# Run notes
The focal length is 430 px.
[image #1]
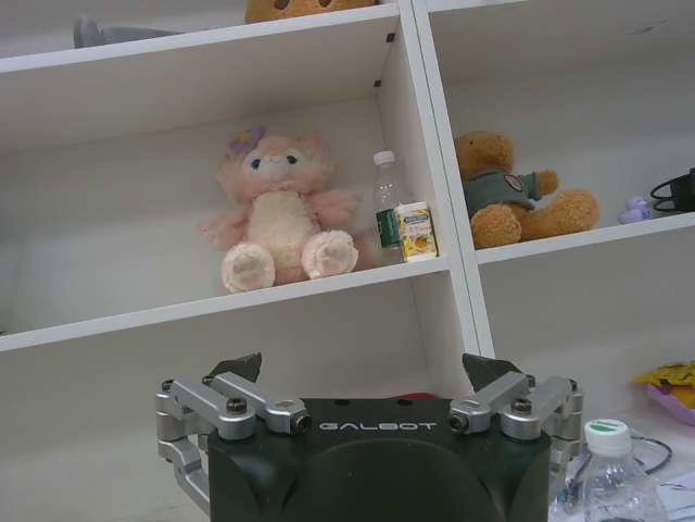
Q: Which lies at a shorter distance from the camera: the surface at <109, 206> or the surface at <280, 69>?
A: The surface at <280, 69>
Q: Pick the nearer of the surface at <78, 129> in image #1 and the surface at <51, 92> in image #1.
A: The surface at <51, 92> in image #1
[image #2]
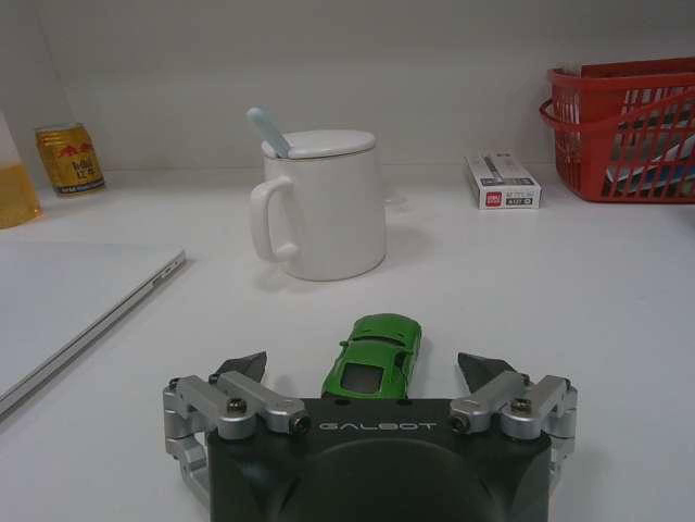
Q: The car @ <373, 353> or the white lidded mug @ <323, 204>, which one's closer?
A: The car
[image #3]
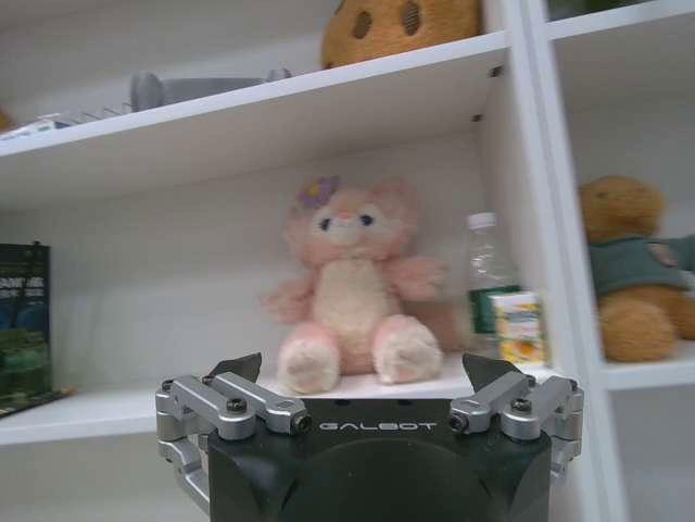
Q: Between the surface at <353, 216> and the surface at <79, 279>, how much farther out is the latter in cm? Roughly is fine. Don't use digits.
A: Twenty centimetres
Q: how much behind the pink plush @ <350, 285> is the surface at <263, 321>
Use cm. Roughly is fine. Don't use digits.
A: Sixteen centimetres
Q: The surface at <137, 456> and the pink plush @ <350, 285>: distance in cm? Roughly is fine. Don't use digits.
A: Fifty-one centimetres
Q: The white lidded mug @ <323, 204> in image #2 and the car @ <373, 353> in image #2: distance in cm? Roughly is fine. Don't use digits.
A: Thirteen centimetres
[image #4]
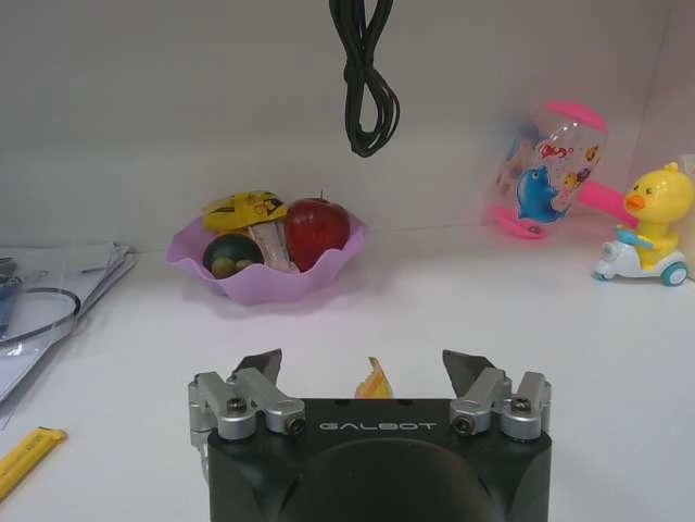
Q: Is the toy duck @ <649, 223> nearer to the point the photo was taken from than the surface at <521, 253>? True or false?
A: True
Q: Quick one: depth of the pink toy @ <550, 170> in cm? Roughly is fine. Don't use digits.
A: Fifty-one centimetres
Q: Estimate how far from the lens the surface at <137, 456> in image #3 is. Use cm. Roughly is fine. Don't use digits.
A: Seventy-three centimetres
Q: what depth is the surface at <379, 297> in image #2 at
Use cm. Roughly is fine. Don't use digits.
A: Twenty-nine centimetres
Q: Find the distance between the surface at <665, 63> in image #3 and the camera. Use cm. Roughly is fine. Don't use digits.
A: Fifty centimetres
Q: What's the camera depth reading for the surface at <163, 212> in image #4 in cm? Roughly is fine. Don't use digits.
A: Fifty-six centimetres
